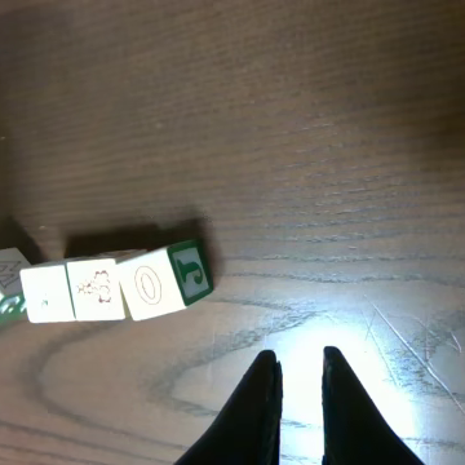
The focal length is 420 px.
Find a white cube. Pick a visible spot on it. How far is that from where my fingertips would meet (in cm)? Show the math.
Where the fingertips would meet: at (291, 384), depth ≈ 9.5 cm
White cube: at (164, 275), depth ≈ 19.3 cm
Ahead = object depth − fingertip depth = 19.3 − 9.5 = 9.8 cm
Right of the fingertips ≈ -5.8 cm
Down from the fingertips ≈ -1.4 cm
Total distance = √(ahead² + right² + down²) = √(9.8² + (-5.8)² + (-1.4)²) = 11.5 cm
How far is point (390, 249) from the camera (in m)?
0.194
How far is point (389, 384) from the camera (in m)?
0.201
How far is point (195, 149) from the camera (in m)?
0.214
